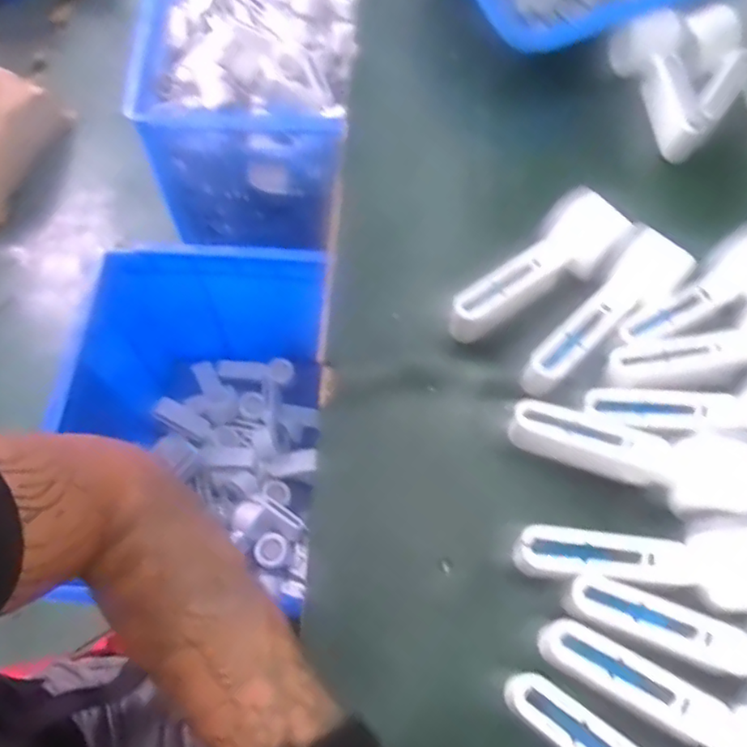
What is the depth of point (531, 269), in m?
0.428
